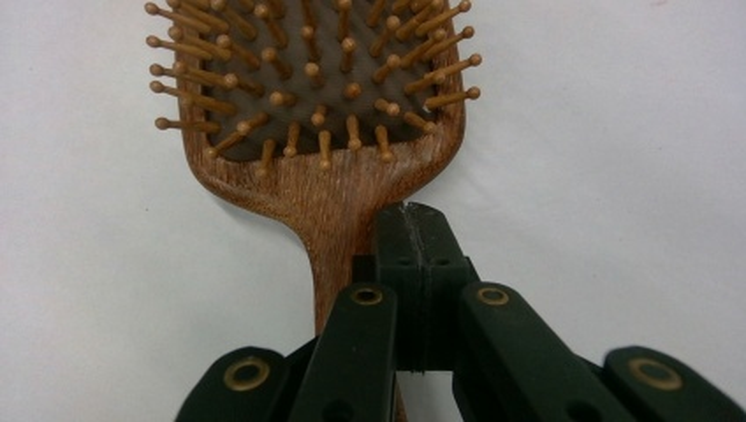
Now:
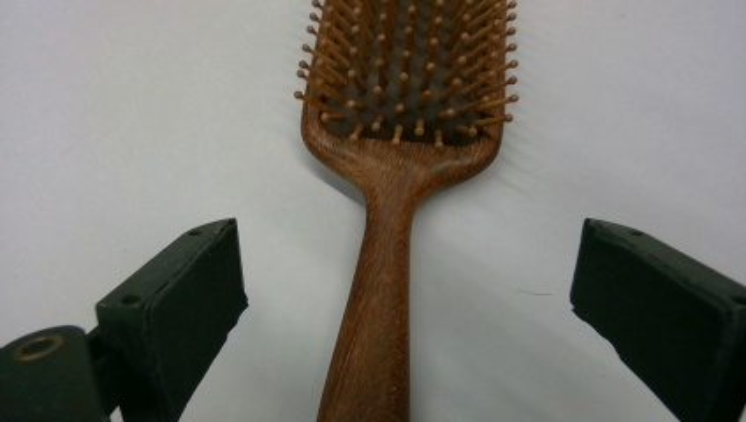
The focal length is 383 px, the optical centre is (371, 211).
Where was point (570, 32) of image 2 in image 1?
[583, 16]
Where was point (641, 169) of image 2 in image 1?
[619, 230]
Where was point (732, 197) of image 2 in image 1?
[721, 287]
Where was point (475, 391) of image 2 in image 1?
out of view
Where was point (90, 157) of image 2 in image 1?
out of view
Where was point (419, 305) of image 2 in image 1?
hidden
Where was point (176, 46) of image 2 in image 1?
out of view
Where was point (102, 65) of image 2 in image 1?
out of view
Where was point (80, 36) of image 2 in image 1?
out of view
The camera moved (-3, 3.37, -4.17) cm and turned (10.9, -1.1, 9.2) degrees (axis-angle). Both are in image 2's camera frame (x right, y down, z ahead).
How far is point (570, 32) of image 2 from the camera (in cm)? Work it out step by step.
Same point in image 1: (583, 16)
Lens distortion: small
With the camera's turn undone = (583, 16) rotated by (-10.9, 1.1, -9.2) degrees = (549, 70)
Disparity in y = 70 - 32 = 38 px
Pixels from centre = 70 - 211 = -141 px
Depth = (focal length * move down - pixels from centre * move ahead) / disparity = (383 * 3.37 - (-141) * (-4.17)) / 38 = (1290.71 - 587.97) / 38 = 702.74 / 38 = 18.5 cm
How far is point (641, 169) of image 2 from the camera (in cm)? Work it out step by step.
Same point in image 1: (619, 230)
Lens distortion: small
With the camera's turn undone = (619, 230) rotated by (-10.9, 1.1, -9.2) degrees = (640, 263)
Disparity in y = 263 - 169 = 94 px
Pixels from centre = 263 - 211 = 52 px
Depth = (focal length * move down - pixels from centre * move ahead) / disparity = (383 * 3.37 - 52 * (-4.17)) / 94 = (1290.71 - (-216.84)) / 94 = 1507.55 / 94 = 16.0 cm
